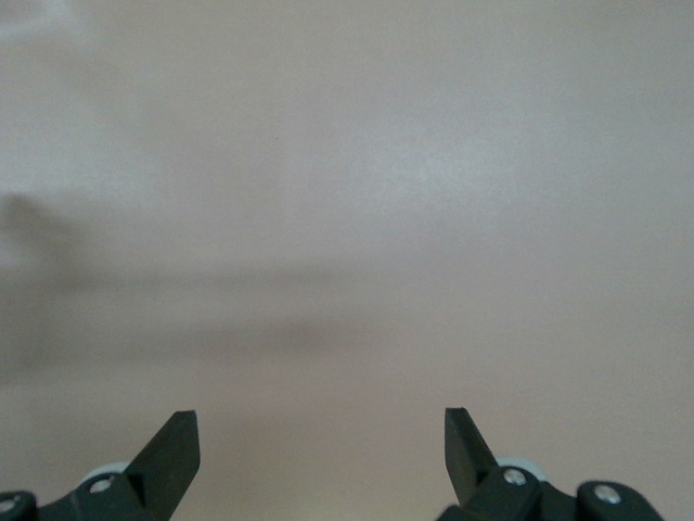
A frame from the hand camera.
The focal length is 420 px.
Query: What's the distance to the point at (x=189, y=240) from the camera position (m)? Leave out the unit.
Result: 0.623
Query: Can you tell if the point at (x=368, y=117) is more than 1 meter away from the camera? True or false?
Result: False.
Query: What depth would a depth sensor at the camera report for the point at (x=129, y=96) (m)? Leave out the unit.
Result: 0.597
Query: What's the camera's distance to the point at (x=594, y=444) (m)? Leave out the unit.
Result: 0.640
